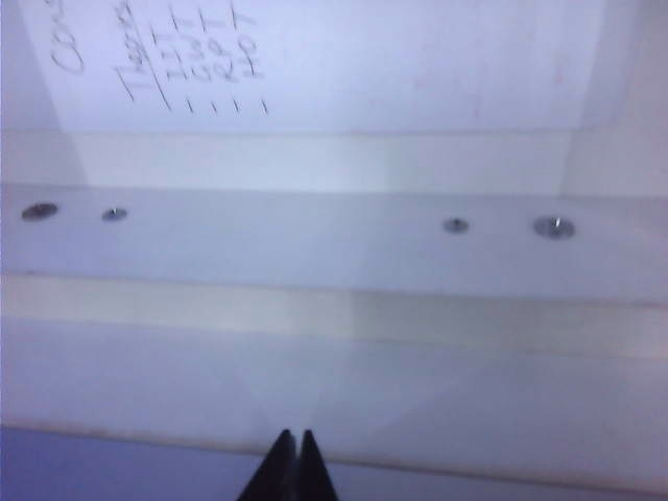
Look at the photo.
In this image, the depth of the surface at (270, 85) is roughly 173 mm.
The surface at (579, 64) lies at a distance from the surface at (609, 67) of about 9 mm.
Comparing the surface at (579, 64) and the surface at (36, 115), the more distant object is the surface at (36, 115).
The depth at the surface at (609, 67) is 155 mm.
As the crow flies, the surface at (36, 115) to the surface at (177, 80) is 67 mm.
The depth at the surface at (177, 80) is 177 mm.
The camera sees the surface at (531, 60) at a depth of 157 mm.
The distance from the camera to the surface at (395, 33) comes out to 158 mm.
